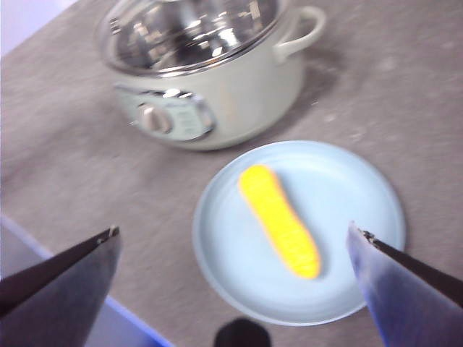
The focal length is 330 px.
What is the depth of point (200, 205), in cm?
35.8
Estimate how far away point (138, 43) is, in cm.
43.3
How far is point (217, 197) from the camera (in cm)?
36.9
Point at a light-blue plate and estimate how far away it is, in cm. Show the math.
Pixel: (333, 188)
Endpoints: (241, 310), (349, 151)
Span in the image = sqrt((349 - 241)^2 + (310 - 151)^2) = 192 px
Real span ≈ 20.0 cm
Depth = focal length * real span / span in the image = 330 * 20.0 / 192 = 34.4 cm
